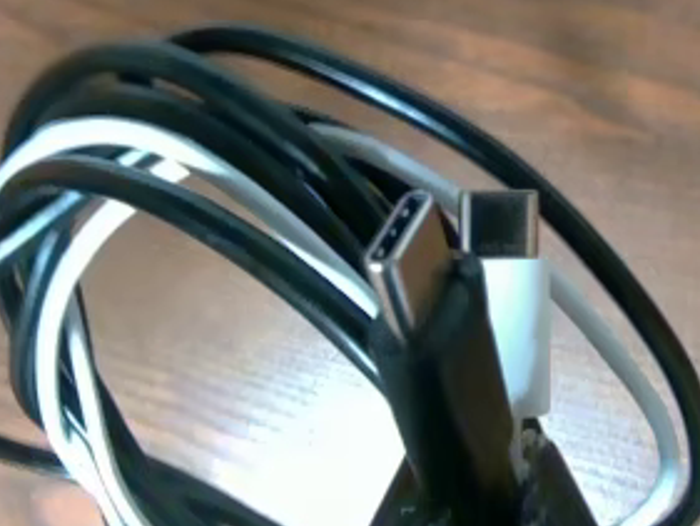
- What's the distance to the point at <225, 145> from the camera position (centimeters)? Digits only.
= 10.3
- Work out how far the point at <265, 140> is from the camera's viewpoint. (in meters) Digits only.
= 0.102
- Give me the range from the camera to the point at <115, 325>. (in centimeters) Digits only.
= 39.9
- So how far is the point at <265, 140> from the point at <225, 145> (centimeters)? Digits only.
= 0.5
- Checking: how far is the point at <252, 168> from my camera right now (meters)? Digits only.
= 0.102
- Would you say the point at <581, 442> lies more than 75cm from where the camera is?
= no
